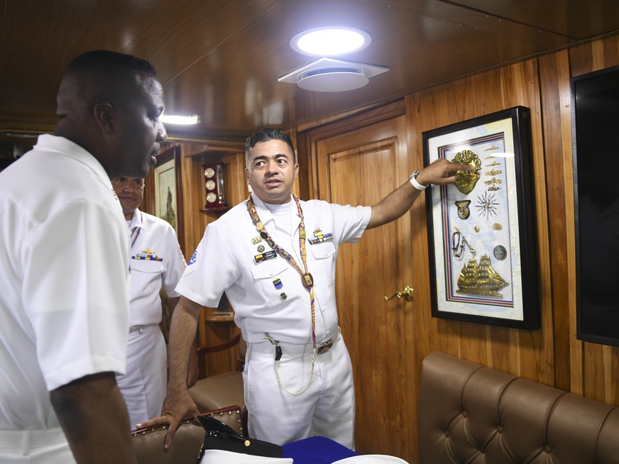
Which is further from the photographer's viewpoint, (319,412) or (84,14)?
(319,412)

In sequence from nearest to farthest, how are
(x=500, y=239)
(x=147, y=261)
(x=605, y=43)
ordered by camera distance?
(x=605, y=43)
(x=500, y=239)
(x=147, y=261)

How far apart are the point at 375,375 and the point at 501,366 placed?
2.96 ft

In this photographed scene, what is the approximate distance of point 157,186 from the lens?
15.3 feet

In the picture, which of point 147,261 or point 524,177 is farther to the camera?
point 147,261

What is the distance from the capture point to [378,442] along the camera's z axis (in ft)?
9.27

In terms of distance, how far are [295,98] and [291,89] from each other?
0.57ft

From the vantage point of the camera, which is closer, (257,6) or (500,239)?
(257,6)

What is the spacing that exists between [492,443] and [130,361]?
1.71 meters

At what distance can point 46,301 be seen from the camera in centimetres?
87

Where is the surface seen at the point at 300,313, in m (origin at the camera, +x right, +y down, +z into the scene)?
(-0.04, 0.36, 2.15)

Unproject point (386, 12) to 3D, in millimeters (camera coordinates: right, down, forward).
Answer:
(230, -654, 1468)

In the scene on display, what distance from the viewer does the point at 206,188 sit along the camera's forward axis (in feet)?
13.0

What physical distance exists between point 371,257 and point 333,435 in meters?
1.01

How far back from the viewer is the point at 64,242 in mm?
896

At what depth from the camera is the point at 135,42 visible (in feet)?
5.48

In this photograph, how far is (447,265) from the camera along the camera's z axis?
2254mm

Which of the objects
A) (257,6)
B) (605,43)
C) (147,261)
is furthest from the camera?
(147,261)

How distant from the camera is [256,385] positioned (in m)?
2.18

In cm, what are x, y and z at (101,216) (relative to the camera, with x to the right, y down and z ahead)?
(-40, -3, 94)

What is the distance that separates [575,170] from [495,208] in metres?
0.40

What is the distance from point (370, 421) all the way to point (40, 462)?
2.17 m

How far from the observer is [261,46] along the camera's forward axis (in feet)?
5.68
